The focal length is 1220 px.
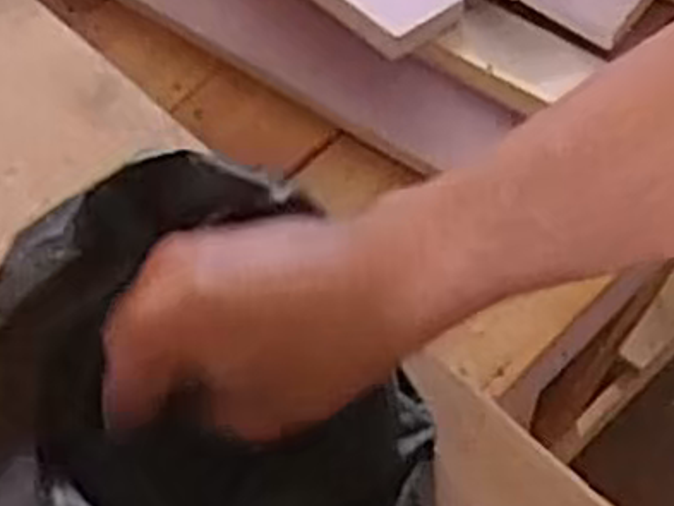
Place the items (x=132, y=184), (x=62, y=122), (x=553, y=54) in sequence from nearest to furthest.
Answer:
1. (x=132, y=184)
2. (x=62, y=122)
3. (x=553, y=54)

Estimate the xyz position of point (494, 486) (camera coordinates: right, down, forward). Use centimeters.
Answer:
(6.6, 9.7, 50.5)

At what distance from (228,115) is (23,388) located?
29.2cm

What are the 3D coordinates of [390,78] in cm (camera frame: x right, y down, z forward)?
(3.2, -10.6, 74.2)

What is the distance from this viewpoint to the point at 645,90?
419mm

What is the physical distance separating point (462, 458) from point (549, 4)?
340mm

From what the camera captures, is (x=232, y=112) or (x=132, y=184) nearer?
(x=132, y=184)

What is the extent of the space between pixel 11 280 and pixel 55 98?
150 mm

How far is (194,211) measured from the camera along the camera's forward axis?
18.95 inches

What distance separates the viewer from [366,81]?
2.450 ft

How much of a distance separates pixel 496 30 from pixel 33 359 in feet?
1.185

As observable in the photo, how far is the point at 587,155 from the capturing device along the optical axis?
0.415 m

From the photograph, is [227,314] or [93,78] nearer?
[227,314]

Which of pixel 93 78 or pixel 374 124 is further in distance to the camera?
pixel 374 124

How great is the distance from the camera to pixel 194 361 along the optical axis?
43.2 centimetres

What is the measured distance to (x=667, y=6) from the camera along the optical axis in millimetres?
756

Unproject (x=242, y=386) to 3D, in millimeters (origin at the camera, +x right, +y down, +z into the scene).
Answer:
(-33, 48, 436)

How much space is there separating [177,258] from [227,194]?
50 mm

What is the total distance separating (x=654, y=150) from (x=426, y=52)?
0.337 meters

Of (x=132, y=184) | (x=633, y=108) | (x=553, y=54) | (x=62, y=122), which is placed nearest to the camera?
(x=633, y=108)

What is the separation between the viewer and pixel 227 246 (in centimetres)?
44.5

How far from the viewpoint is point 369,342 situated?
1.415 ft

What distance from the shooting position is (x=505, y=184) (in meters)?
0.415
